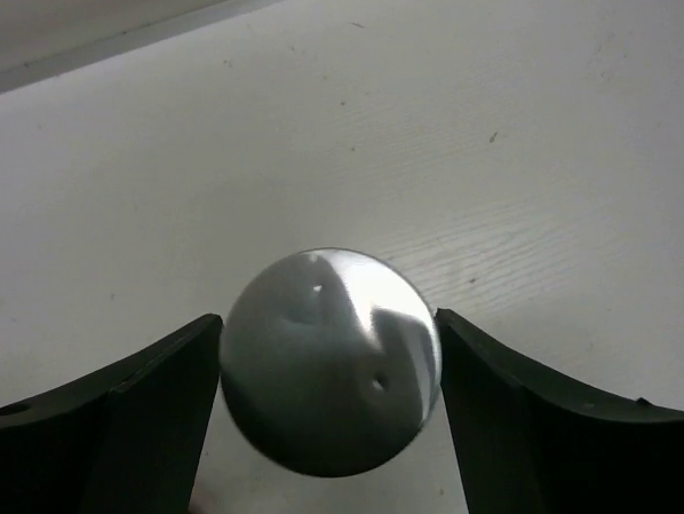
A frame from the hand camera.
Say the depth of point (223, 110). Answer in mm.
295 mm
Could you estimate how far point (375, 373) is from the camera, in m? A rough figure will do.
0.11 m
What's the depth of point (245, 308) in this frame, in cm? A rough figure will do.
12 cm
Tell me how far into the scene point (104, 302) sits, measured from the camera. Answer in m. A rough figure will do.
0.28 m
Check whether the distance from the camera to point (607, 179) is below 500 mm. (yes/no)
yes
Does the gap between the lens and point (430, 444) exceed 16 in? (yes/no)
no
